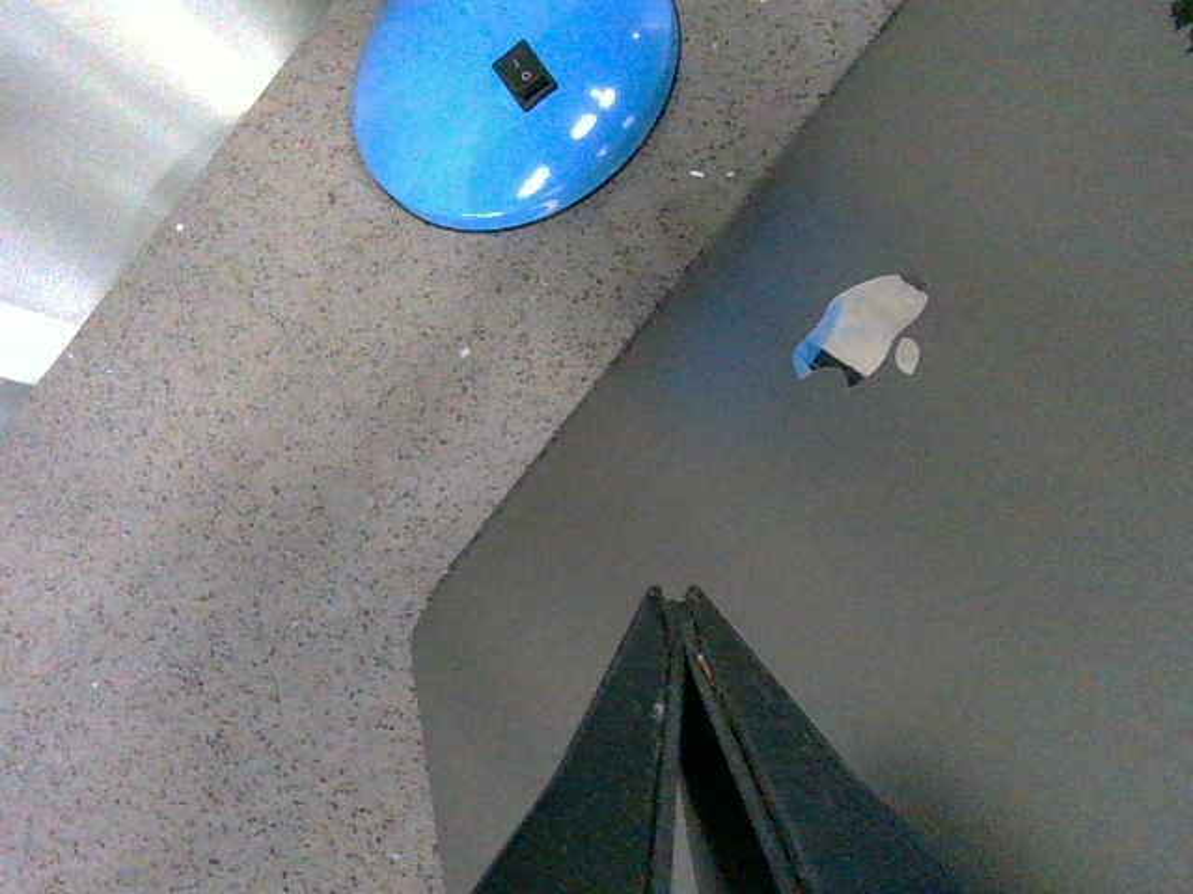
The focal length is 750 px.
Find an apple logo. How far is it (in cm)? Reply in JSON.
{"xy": [858, 334], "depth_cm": 23.5}
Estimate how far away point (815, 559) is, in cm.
22.3
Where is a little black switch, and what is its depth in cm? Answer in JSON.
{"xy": [526, 77], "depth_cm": 26.1}
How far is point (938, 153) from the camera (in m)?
0.240
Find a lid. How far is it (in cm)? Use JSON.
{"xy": [448, 121], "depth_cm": 28.2}
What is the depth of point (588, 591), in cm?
24.3
